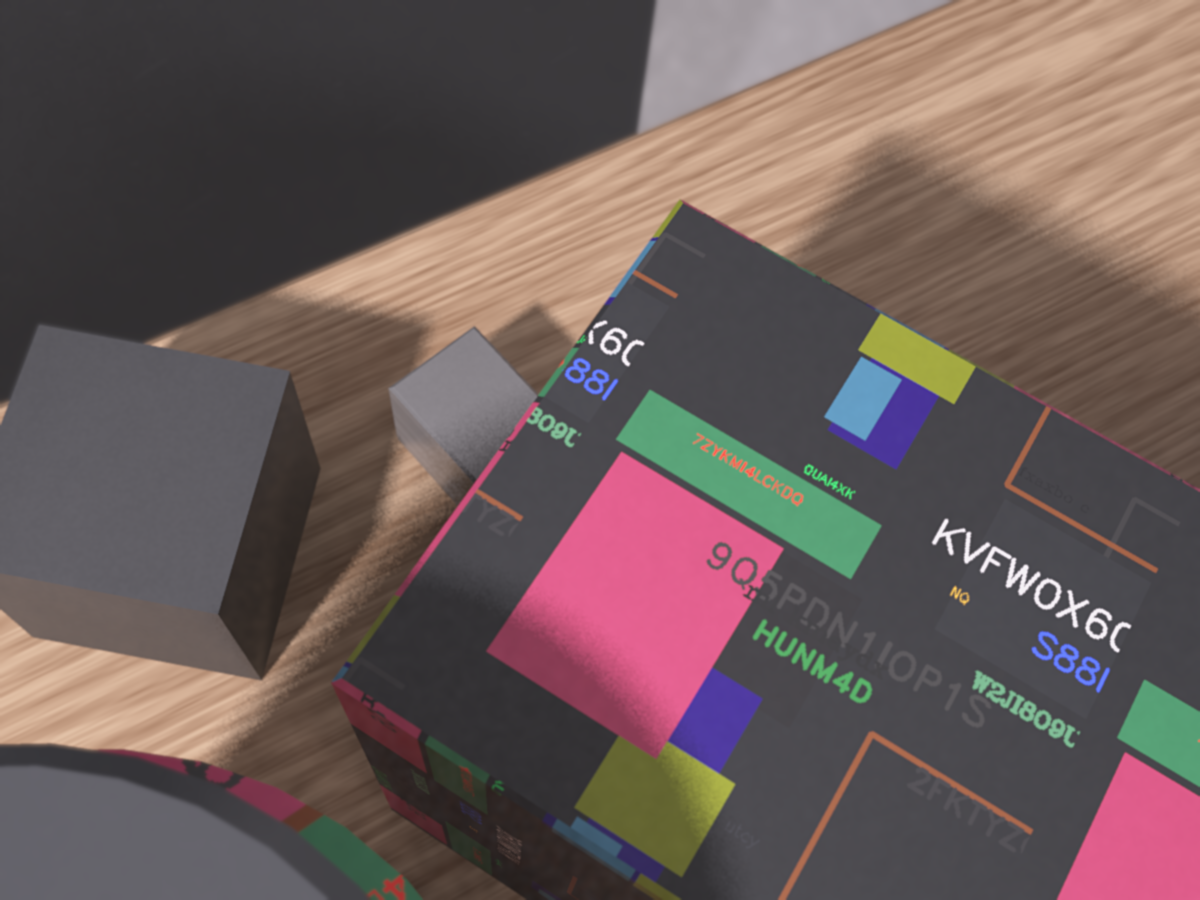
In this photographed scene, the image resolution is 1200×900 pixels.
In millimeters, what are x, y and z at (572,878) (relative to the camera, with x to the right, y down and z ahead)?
(-3, 48, 157)

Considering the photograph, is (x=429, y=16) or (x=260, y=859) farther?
(x=429, y=16)

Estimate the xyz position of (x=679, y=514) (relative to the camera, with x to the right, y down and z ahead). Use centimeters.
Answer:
(0.8, 0.7, 14.6)

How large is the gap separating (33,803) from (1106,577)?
10.5 centimetres

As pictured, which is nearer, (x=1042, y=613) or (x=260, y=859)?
(x=260, y=859)

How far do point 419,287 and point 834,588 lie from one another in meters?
0.126

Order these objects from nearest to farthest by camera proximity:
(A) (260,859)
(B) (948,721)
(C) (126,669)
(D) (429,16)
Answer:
(A) (260,859) → (B) (948,721) → (C) (126,669) → (D) (429,16)

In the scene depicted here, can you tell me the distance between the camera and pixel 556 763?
0.444ft

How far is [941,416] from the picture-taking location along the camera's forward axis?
0.153 metres

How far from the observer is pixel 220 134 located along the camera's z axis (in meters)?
0.600

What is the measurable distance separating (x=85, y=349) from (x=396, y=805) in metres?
0.079

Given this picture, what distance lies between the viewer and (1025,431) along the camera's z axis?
0.152 m

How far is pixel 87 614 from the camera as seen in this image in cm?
19.8

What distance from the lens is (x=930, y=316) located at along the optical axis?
25.2 cm

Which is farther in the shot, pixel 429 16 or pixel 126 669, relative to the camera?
pixel 429 16

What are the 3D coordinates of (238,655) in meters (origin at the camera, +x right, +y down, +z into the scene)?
(-0.053, 0.030, 0.205)

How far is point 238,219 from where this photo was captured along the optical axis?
0.658m

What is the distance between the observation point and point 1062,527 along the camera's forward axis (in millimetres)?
148

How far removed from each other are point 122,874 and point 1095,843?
9.0 cm

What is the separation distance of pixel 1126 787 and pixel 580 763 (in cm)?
5.4

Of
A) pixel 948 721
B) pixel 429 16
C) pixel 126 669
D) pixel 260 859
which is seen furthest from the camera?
pixel 429 16

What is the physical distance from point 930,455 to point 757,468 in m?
0.019

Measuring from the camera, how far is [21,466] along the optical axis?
0.191m
